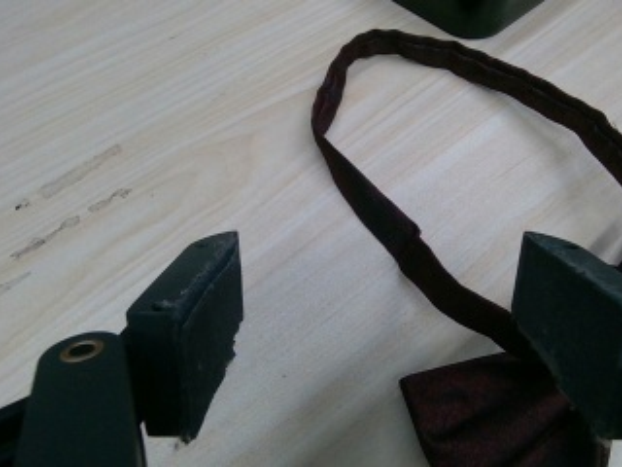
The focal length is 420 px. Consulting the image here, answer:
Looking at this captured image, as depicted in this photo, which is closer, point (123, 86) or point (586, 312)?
point (586, 312)

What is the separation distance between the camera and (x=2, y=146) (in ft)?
0.70

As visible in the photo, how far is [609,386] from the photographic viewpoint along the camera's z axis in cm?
6.7

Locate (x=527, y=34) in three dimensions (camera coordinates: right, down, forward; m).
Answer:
(0.111, -0.102, 0.207)

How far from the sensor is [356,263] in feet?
0.52

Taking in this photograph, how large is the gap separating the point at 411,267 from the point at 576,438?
2.80 inches

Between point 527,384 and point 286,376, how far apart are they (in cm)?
7.6

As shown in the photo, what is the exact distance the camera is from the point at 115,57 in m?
0.24

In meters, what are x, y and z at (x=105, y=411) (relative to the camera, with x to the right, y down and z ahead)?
(-0.026, 0.023, 0.056)

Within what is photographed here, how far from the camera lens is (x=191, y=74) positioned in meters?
0.22

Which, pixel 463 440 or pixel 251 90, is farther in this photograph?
pixel 251 90

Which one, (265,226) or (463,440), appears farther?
(265,226)

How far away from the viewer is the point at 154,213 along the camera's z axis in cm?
18.2

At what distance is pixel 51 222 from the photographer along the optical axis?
187 millimetres

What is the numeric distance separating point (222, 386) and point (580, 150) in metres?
0.17

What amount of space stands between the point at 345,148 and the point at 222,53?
0.09m

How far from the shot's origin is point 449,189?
168mm
